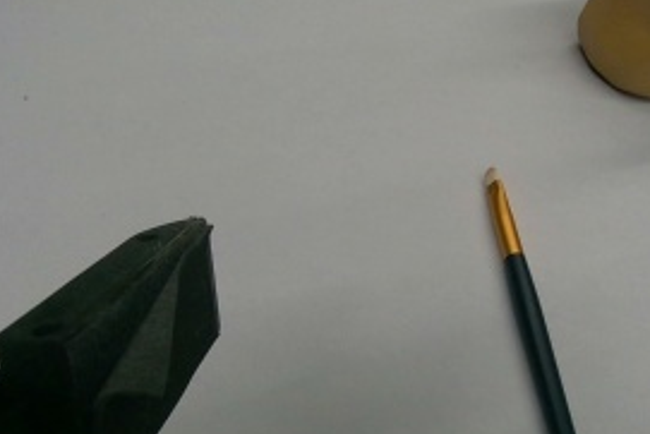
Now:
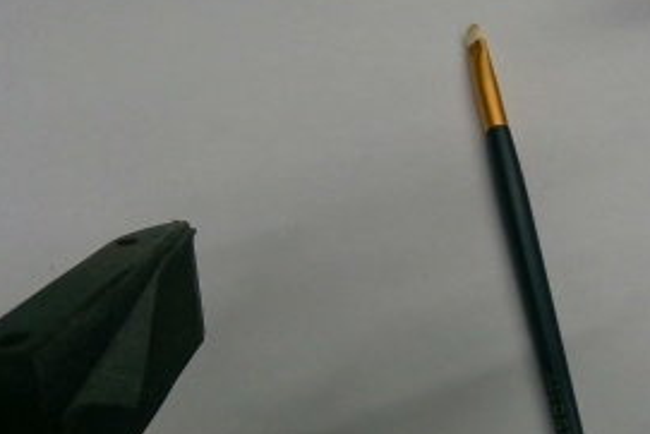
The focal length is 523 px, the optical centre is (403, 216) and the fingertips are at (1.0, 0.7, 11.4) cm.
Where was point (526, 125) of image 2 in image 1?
[539, 255]
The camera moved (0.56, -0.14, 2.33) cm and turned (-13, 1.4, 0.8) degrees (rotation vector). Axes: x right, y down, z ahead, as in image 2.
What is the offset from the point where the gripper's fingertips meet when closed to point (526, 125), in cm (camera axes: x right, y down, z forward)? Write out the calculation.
Same point in image 1: (539, 255)
Lens distortion: small
Without the rotation = (539, 255) rotated by (13, -1.4, -0.8) degrees = (526, 134)
Disparity in y = 134 − 125 = 9 px, too small to triangulate
Estimated depth ≈ 16.2 cm
Right of the camera = (x − centre x) × depth ÷ focal length = (526 − 403) × 16.2 ÷ 523 = 3.8 cm
Down from the camera = (y − centre y) × depth ÷ focal length = (125 − 216) × 16.2 ÷ 523 = -2.8 cm
Offset = (right, down, depth) − fingertips = (3.8, -2.8, 16.2) − (1.0, 0.7, 11.4) = (2.8, -3.5, 4.8) cm
Between the fingers? no
